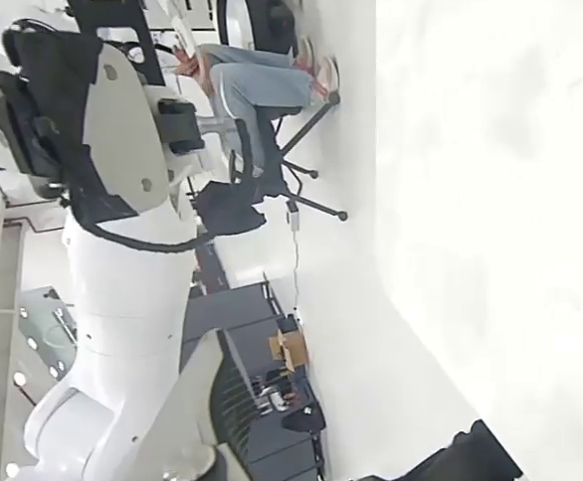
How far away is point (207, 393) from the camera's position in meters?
0.103

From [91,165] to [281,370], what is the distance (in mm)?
4977

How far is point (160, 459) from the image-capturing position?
9.3 cm

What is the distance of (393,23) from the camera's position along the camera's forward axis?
402 mm

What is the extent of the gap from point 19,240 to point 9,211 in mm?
342

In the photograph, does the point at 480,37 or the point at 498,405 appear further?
the point at 498,405

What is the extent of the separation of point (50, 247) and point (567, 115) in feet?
22.308

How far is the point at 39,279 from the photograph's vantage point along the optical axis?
6322 millimetres

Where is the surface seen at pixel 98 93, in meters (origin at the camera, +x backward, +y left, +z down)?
(-0.205, 0.063, -0.051)

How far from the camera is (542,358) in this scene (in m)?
0.278

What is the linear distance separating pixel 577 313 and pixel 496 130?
136 millimetres

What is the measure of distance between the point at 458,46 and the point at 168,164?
21.2 cm

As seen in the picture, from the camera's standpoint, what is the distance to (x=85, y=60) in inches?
8.02

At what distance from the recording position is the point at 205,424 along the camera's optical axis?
0.095 meters

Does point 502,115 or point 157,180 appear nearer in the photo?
point 157,180

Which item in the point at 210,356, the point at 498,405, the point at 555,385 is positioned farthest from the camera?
the point at 498,405

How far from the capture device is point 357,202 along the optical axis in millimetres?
2473

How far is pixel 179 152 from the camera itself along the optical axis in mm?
252

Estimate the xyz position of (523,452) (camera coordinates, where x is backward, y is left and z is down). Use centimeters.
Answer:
(-32.0, -19.1, 18.1)

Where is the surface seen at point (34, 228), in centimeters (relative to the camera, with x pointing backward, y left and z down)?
(-648.0, 271.8, -4.6)

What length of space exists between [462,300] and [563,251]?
141 mm

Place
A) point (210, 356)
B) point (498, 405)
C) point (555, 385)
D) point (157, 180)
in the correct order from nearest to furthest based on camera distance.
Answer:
point (210, 356) → point (157, 180) → point (555, 385) → point (498, 405)

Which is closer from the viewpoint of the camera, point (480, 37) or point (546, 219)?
point (546, 219)
